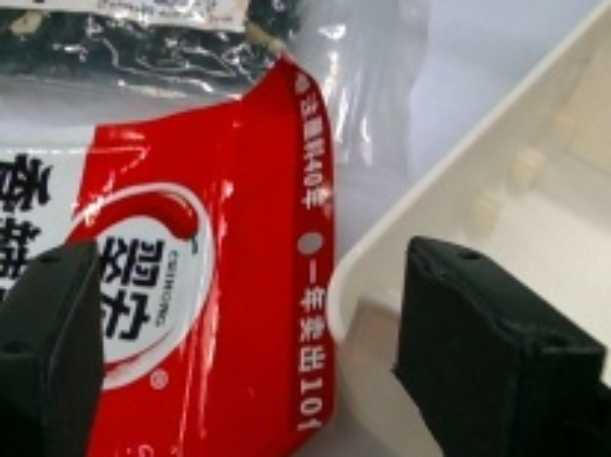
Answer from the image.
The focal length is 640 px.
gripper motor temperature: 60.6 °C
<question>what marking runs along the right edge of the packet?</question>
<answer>White Chinese text and numbers</answer>
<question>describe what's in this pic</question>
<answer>A wrist-camera view shows black gripper fingers over a shiny red and white packet, beside a cream plastic container and a clear-wrapped dark item on a pale surface.</answer>
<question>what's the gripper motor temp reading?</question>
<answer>60.6 °C</answer>
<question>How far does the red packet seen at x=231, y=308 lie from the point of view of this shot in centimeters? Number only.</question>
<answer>19.2</answer>
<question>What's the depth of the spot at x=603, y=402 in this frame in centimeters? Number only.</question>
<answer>7.5</answer>
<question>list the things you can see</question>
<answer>A red and white food packet, a cream plastic bin, a clear plastic package with dark contents, and two black gripper fingers.</answer>
